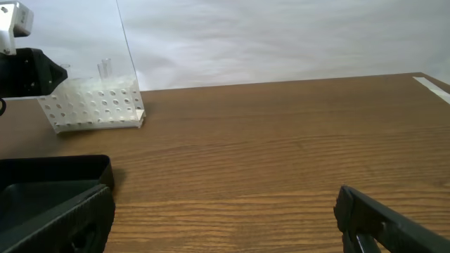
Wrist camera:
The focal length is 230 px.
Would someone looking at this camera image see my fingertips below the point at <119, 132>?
Yes
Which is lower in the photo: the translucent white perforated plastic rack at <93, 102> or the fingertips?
The fingertips
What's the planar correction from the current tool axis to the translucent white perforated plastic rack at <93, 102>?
260 mm to the left; 93 mm down
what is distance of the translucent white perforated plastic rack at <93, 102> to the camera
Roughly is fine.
About 444 mm
